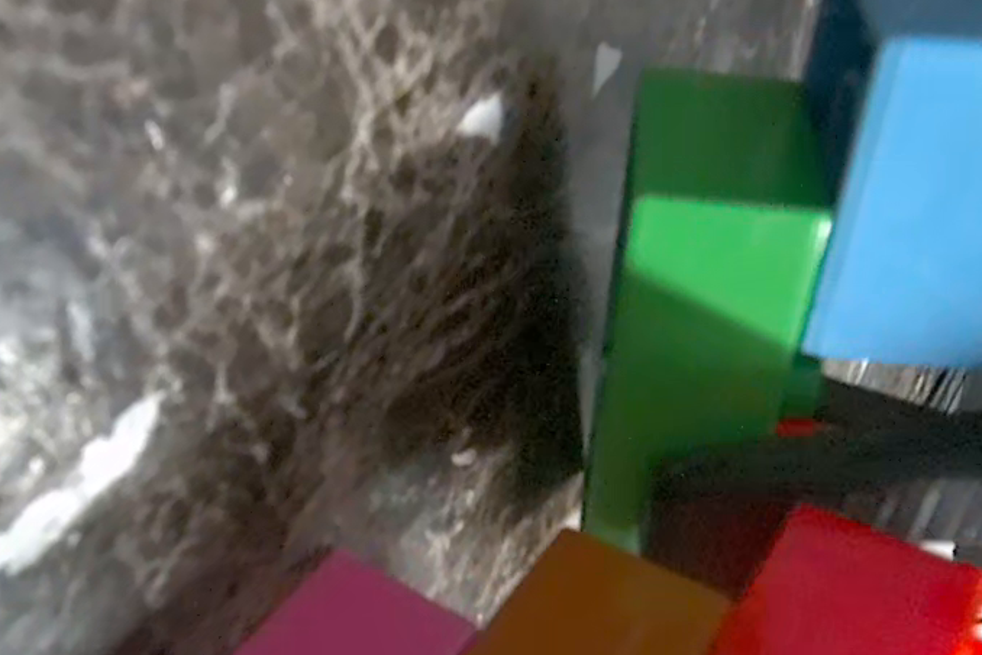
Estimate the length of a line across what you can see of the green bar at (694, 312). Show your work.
Physical span ≈ 2.0 cm
Edges: (612, 302), (805, 327)
Apparent span = √((805 - 612)² + (327 - 302)²) = 195 px
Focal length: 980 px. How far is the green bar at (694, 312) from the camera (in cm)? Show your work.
Depth = focal length × physical span / apparent span = 980 × 2.0 / 195 = 10.1 cm
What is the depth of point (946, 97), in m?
0.09
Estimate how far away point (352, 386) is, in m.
0.10
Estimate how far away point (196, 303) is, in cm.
8.1
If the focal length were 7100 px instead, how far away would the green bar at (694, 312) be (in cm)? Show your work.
Depth = focal length × physical span / apparent span = 7100 × 2.0 / 195 = 72.8 cm
